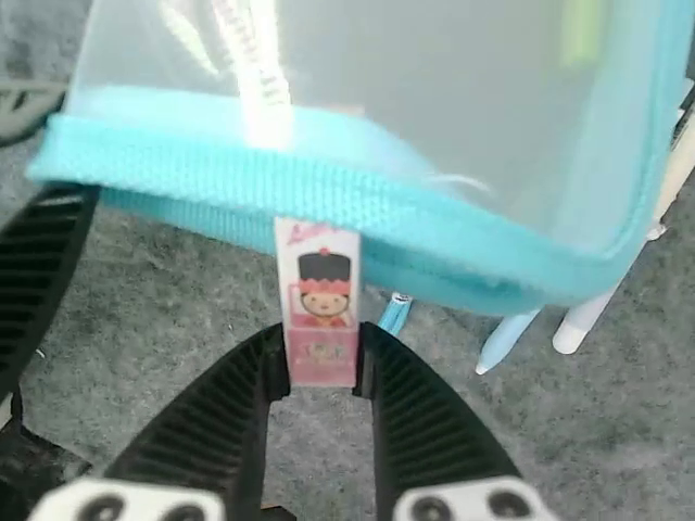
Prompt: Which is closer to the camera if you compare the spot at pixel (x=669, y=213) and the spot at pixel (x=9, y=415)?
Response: spot at pixel (x=669, y=213)

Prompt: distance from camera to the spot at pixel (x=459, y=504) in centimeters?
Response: 7.4

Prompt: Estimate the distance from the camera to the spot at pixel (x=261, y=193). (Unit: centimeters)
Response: 9.4

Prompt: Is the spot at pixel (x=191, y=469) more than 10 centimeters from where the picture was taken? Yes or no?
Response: no

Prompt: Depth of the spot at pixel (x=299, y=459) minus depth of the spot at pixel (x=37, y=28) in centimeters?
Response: 7.9

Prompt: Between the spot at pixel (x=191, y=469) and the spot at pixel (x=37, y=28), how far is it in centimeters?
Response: 18.3

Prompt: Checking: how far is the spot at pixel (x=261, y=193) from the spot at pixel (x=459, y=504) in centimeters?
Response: 6.3

